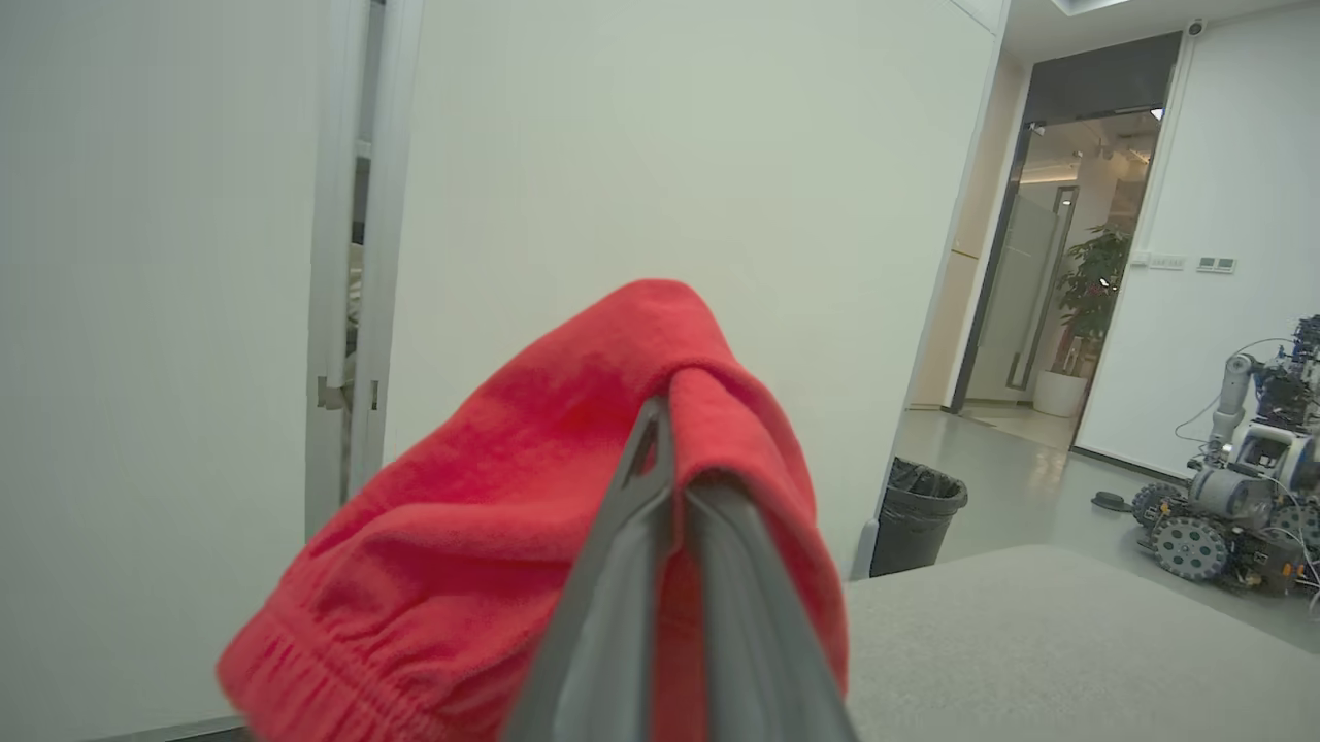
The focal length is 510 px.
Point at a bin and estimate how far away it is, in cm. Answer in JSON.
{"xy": [914, 515], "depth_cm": 110.6}
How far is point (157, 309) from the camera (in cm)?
48.0
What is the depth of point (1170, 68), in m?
2.85
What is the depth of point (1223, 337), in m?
2.51
